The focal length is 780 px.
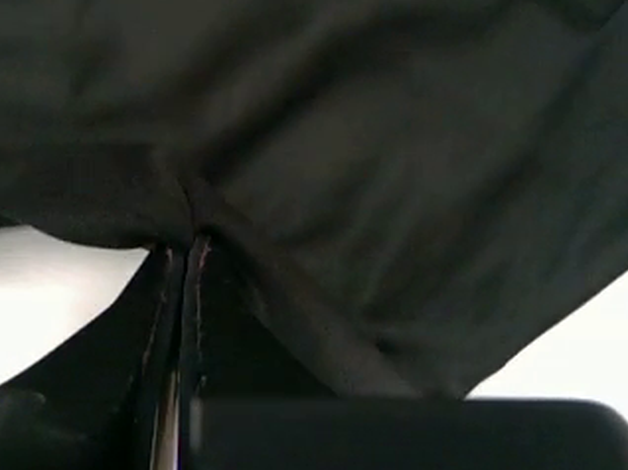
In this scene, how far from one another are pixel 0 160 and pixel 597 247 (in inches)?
7.33

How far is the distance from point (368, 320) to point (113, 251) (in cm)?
8.3

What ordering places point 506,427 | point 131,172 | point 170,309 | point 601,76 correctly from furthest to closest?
point 601,76, point 131,172, point 170,309, point 506,427

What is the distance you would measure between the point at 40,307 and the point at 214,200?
6.4 centimetres

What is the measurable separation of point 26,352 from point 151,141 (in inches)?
3.07

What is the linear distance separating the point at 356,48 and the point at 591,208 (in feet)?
0.294

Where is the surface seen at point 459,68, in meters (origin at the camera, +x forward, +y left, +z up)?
(0.244, -0.045, 0.052)

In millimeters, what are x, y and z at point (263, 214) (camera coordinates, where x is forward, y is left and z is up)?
(243, 16, 7)

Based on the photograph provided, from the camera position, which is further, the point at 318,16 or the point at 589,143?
the point at 589,143

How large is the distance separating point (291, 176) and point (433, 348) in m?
0.072

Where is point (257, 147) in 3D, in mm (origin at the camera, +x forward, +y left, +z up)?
(241, 18, 28)

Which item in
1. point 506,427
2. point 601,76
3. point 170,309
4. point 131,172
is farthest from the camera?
point 601,76

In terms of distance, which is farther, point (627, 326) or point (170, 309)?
point (627, 326)

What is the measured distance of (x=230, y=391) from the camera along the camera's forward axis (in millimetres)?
79

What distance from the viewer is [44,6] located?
21.7 centimetres

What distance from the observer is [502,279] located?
0.834 ft

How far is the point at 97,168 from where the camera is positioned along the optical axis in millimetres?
224

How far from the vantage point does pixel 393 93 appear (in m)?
0.243

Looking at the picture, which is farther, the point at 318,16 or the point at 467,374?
the point at 467,374

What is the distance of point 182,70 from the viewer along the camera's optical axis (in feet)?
0.742

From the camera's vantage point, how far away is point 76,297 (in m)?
0.238

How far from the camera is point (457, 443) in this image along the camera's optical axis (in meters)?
0.034

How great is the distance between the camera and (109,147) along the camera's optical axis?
0.754 feet
